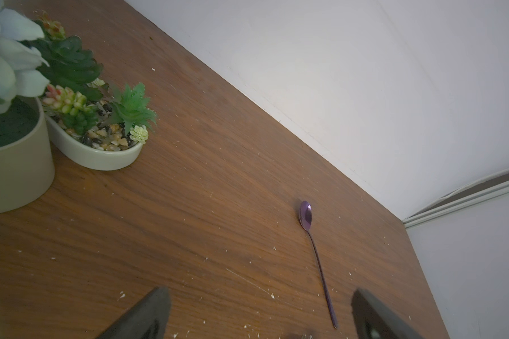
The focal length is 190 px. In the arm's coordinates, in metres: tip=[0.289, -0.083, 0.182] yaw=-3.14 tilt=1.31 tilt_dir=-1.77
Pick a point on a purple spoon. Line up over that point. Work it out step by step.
Purple spoon: pixel (304, 214)
Spot straight below the gripper: (157, 334)
Offset right in the picture ≈ 0.227 m
Offset up in the picture ≈ 0.211 m
Picture right, in the arm's axes = (cos(yaw), sin(yaw)) = (cos(-3.14), sin(-3.14)) = (-1.000, -0.002)
Picture up, in the arm's axes = (-sin(yaw), cos(yaw)) = (0.002, -1.000)
Move = offset right * picture right + offset up * picture up = 0.227 * (-1.000, -0.002) + 0.211 * (0.002, -1.000) = (-0.227, -0.211) m
Target = tip + move = (0.289, -0.083) + (-0.227, -0.211) = (0.062, -0.294) m
Length of the move = sqrt((-0.227)^2 + (-0.211)^2) = 0.310 m
Lined up before the move (within 0.02 m)? 0.310 >= 0.02, so no
